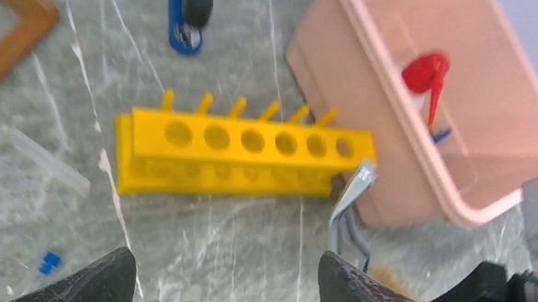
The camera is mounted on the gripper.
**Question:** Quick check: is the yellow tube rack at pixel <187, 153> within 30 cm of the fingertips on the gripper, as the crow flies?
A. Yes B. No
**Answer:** A. Yes

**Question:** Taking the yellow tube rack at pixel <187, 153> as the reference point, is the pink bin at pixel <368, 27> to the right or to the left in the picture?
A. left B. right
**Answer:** B. right

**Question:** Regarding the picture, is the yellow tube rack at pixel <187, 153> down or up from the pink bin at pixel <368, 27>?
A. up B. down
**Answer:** B. down

